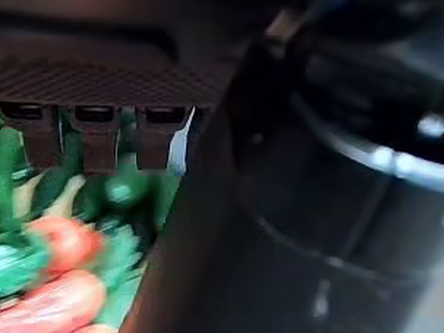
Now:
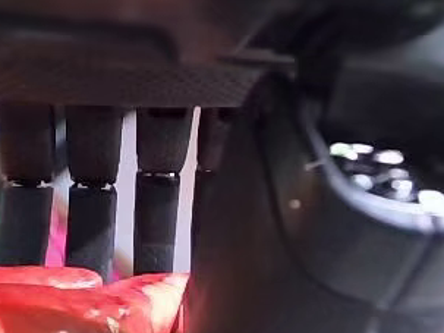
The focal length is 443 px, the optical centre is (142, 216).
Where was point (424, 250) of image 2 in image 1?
on the gripper
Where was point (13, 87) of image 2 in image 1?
on the gripper
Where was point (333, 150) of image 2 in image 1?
moved
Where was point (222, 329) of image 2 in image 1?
on the gripper
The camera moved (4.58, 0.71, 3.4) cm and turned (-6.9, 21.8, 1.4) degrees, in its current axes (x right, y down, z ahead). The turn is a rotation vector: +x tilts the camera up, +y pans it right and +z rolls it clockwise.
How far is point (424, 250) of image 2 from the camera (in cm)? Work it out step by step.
Match in image 1: it moves with the camera, so can't triangulate
Depth by eye ≈ 4.4 cm
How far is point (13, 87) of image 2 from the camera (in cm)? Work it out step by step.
Match in image 1: it moves with the camera, so can't triangulate
Depth by eye ≈ 8.6 cm
